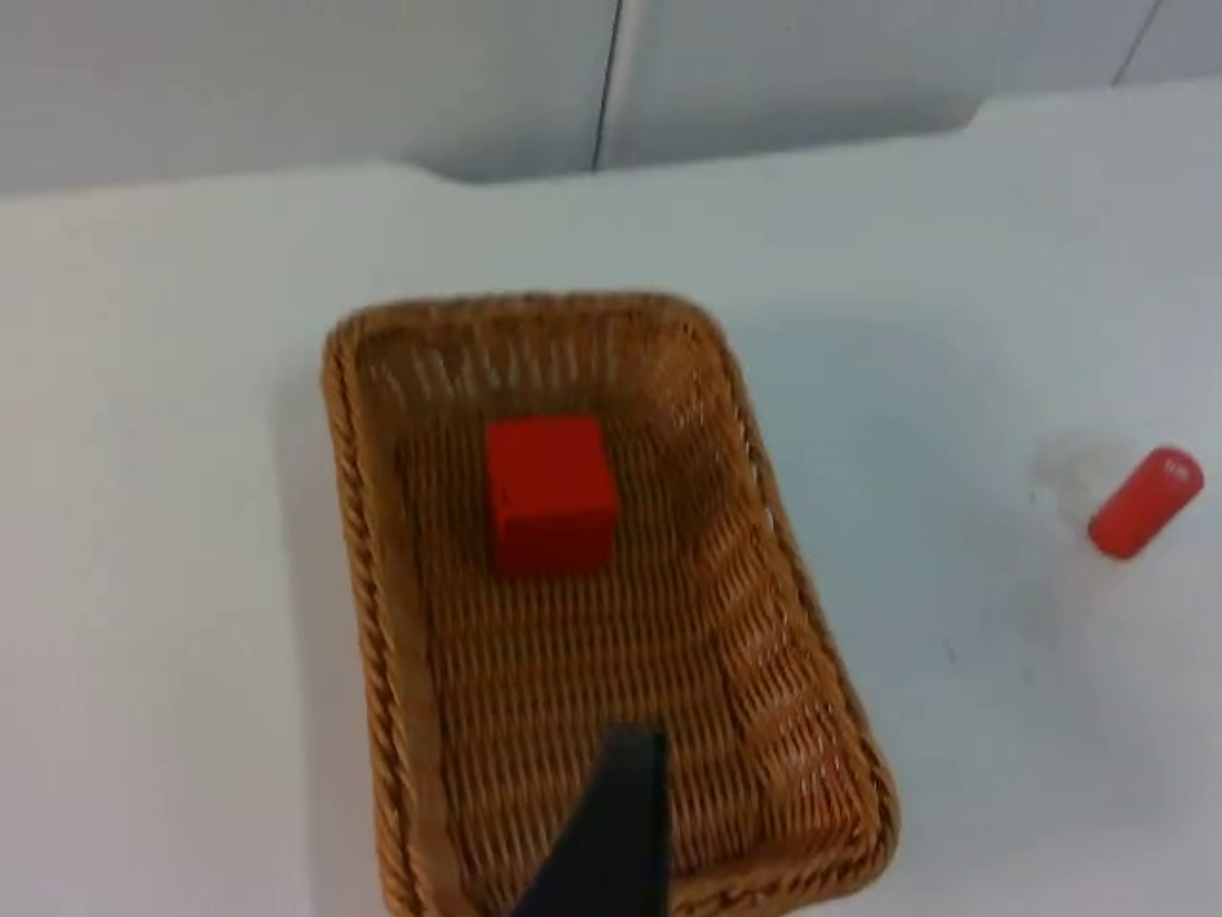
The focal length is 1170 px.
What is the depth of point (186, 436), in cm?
56.7
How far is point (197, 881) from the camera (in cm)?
44.9
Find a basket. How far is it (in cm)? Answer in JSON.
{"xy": [363, 556], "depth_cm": 46.7}
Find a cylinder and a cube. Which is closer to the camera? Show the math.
Cylinder: at (1146, 503), depth ≈ 57.6 cm
Cube: at (552, 495), depth ≈ 49.4 cm
Comparison: 49.4 < 57.6
Closer: cube
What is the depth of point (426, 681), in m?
0.49
